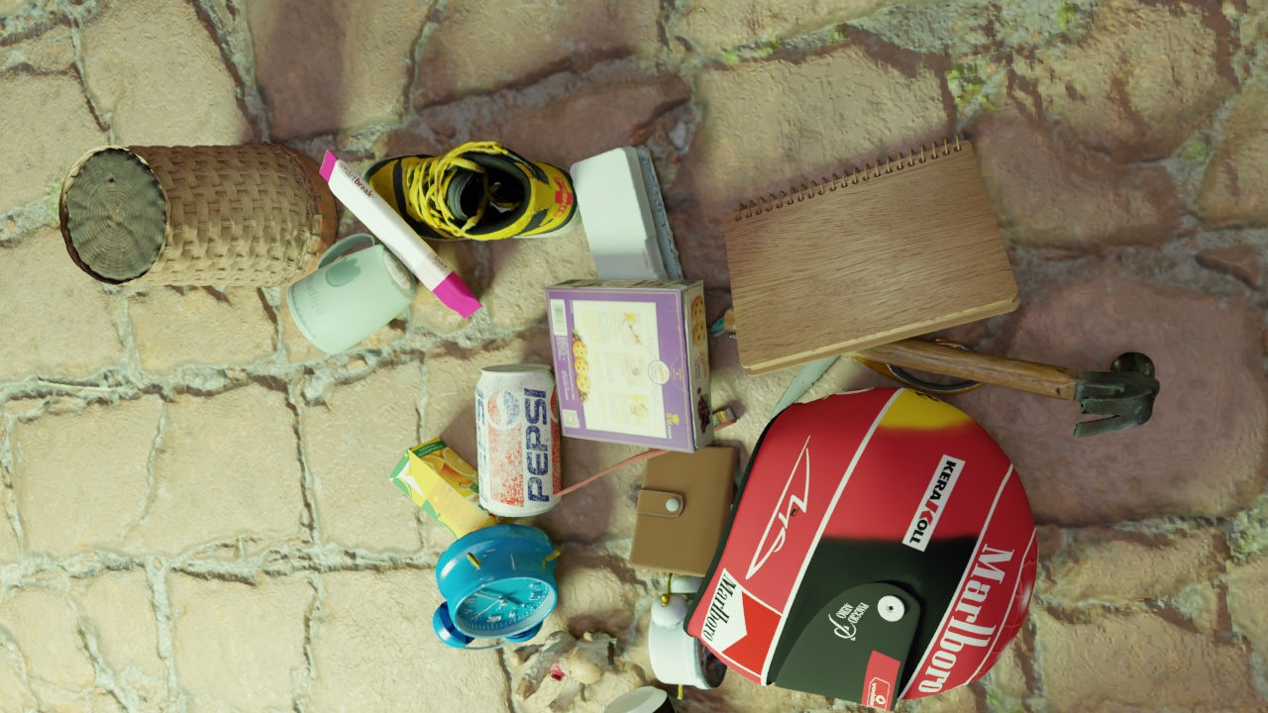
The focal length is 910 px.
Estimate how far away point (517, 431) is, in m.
0.830
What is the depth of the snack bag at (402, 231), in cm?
86.5
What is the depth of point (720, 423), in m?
0.836
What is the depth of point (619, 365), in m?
0.786
